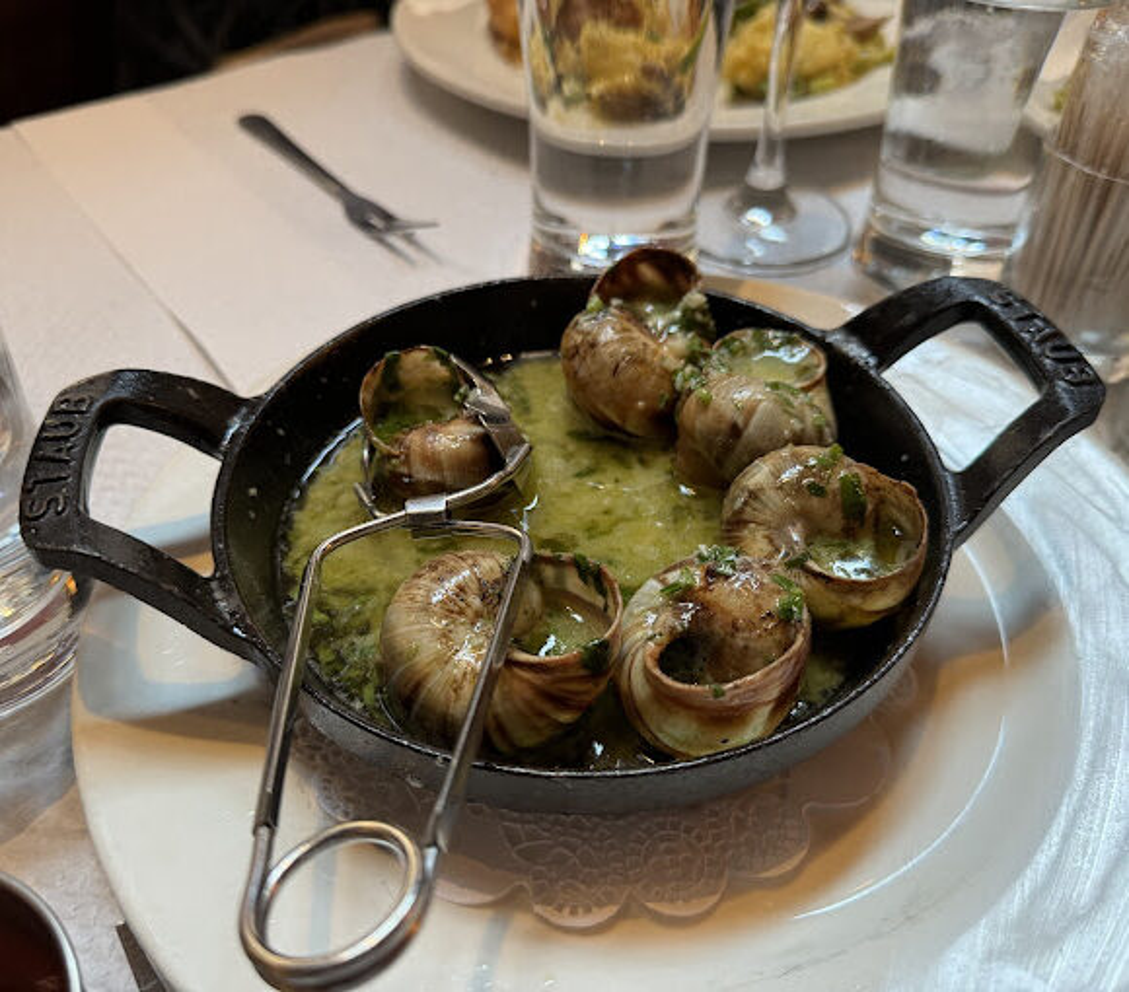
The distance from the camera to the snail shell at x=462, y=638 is 13.0 in.
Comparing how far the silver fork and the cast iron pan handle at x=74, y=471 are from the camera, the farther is the silver fork.
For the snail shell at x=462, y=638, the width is 1.5 in.
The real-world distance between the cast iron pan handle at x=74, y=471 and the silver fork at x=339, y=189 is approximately 8.6 in.
